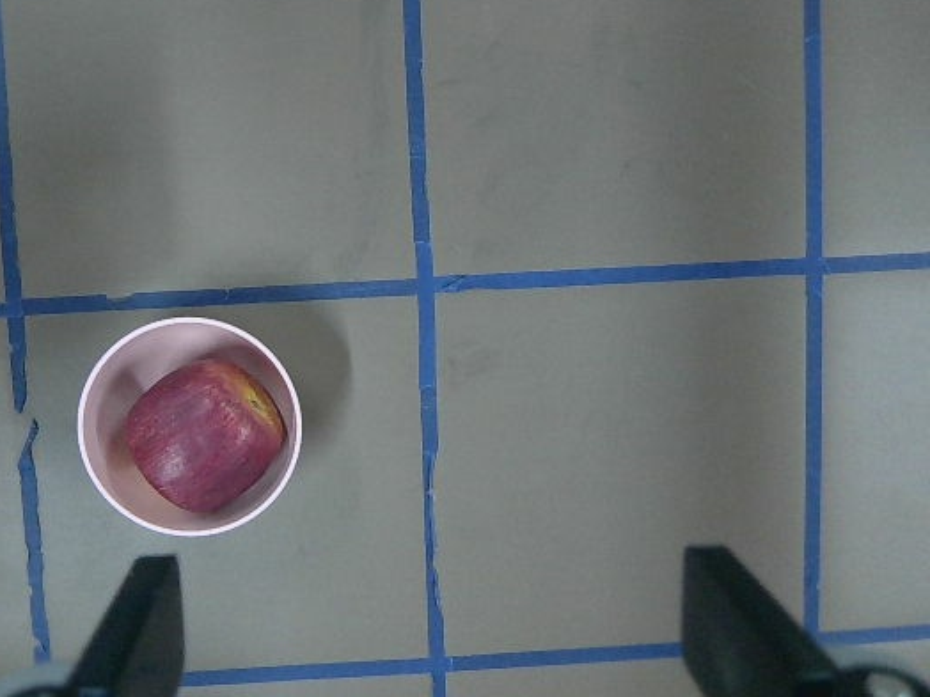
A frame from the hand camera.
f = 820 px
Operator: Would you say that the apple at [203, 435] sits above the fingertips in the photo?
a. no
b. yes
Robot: b
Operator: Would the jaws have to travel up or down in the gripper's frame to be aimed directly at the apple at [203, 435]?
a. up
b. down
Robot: b
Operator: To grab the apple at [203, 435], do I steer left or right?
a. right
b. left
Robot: b
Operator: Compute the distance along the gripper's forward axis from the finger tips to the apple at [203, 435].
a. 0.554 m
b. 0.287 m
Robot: b
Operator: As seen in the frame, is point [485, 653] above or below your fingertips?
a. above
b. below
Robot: b
